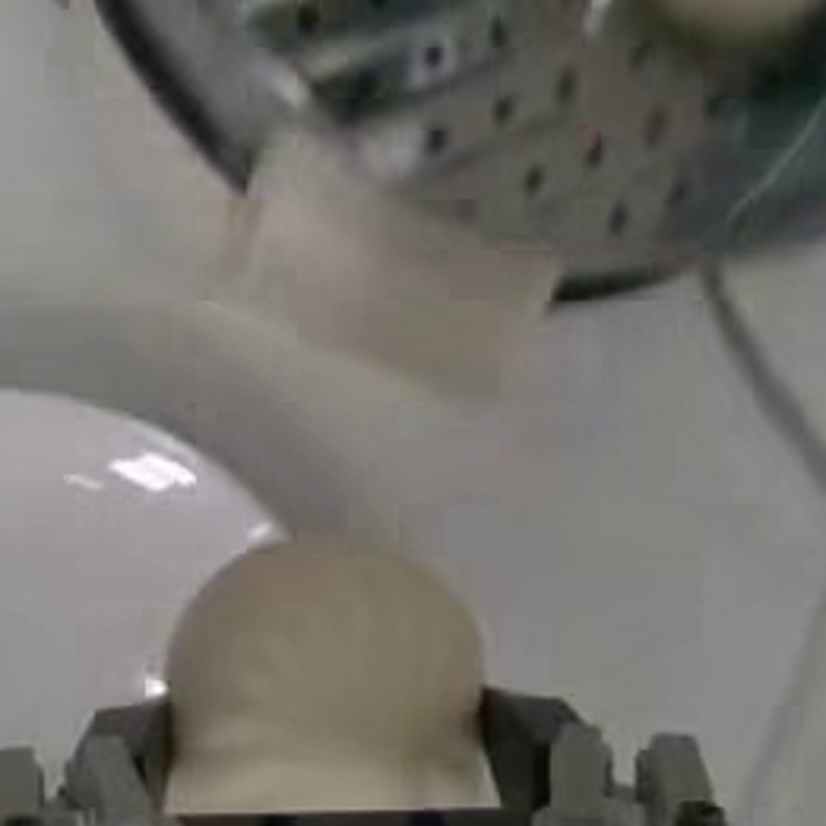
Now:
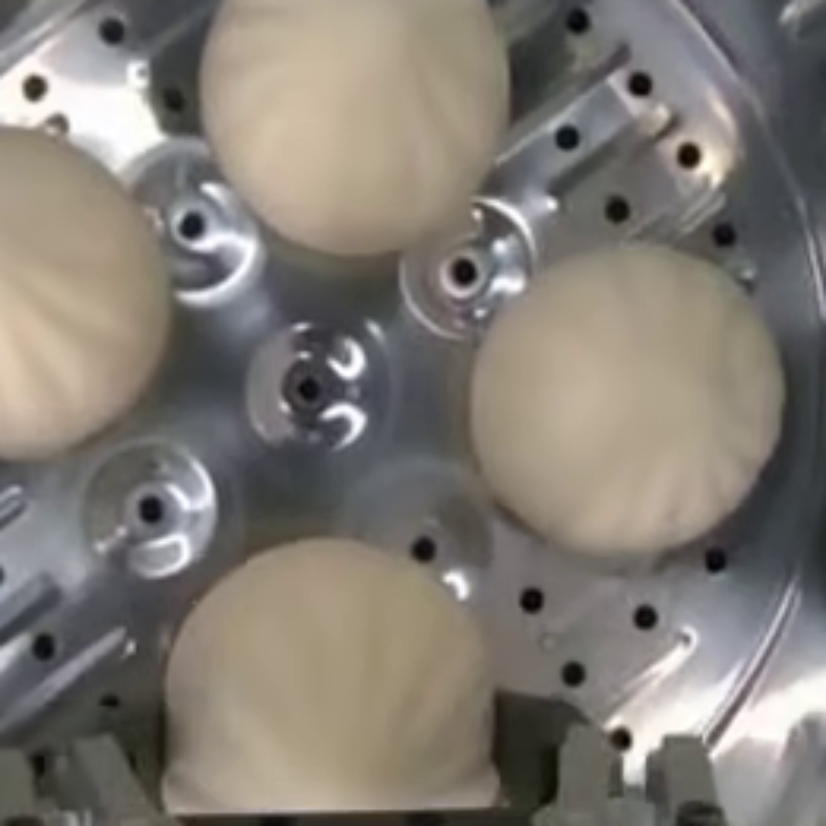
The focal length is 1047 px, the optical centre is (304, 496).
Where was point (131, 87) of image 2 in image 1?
out of view
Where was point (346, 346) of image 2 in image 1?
out of view
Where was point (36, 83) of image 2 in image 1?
out of view
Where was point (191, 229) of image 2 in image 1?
out of view
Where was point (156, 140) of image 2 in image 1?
out of view
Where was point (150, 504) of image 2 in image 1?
out of view
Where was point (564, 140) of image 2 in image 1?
out of view
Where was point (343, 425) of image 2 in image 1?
out of view
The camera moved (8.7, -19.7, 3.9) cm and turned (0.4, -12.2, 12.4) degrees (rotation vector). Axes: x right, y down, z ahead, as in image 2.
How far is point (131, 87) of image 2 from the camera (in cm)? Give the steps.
In image 1: out of view, so can't triangulate
Depth: about 26.7 cm
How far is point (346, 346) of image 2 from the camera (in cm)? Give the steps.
In image 1: out of view, so can't triangulate
Depth: about 27.2 cm
